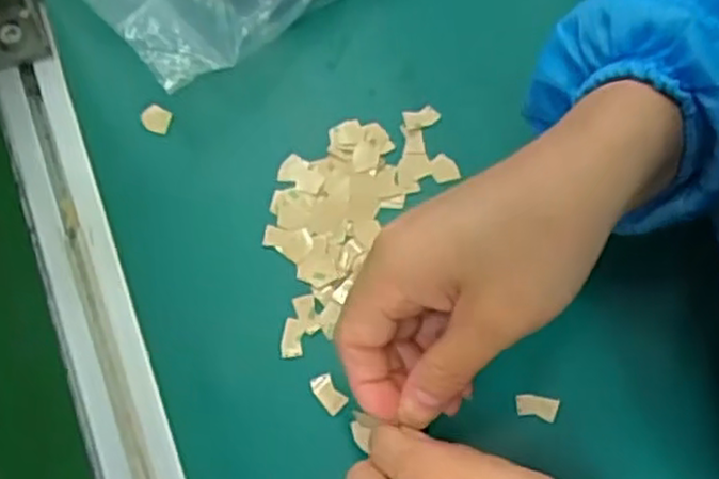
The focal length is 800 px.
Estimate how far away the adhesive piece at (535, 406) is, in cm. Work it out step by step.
Endpoints: (515, 403), (558, 412)
Physical size ≈ 2.2 cm
Apparent size = √((558 − 515)² + (412 − 403)²) = 44 px
Depth = focal length × physical size ÷ apparent size = 800 × 2.2 ÷ 44 = 40.0 cm
